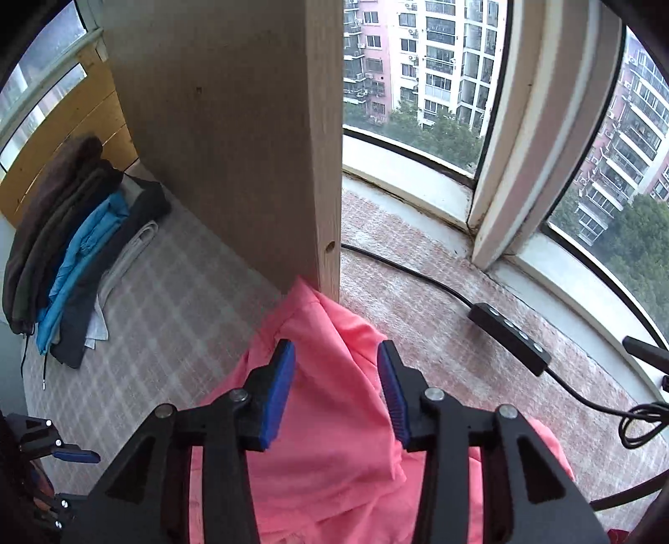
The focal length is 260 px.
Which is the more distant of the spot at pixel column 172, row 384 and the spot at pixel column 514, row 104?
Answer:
The spot at pixel column 172, row 384, by depth.
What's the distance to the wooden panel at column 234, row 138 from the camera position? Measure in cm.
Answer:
The wooden panel at column 234, row 138 sits about 10.0 centimeters away.
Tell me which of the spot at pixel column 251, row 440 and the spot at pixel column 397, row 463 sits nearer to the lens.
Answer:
The spot at pixel column 251, row 440 is closer.
